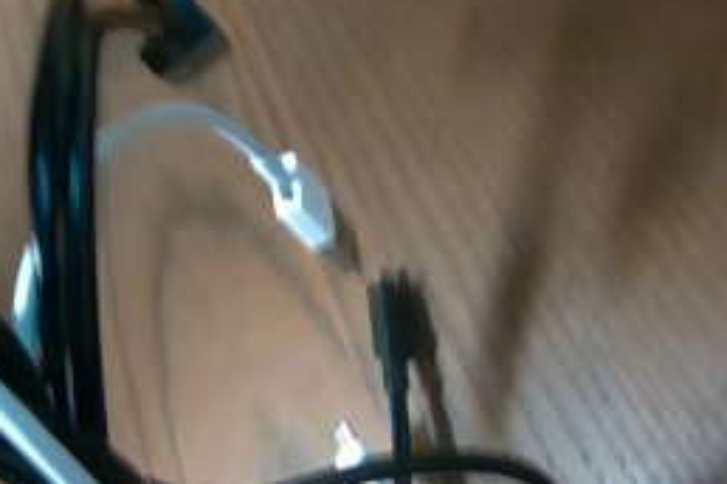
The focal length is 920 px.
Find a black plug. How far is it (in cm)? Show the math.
Location: (181, 49)
Endpoints: (144, 62), (201, 12)
Span in pixels = sqrt((201 - 144)^2 + (62 - 12)^2) = 76 px
True span ≈ 3.0 cm
Depth = focal length * true span / span in pixels = 920 * 3.0 / 76 = 36.3 cm
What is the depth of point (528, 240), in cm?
23.0
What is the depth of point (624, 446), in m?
0.203
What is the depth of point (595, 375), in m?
0.211
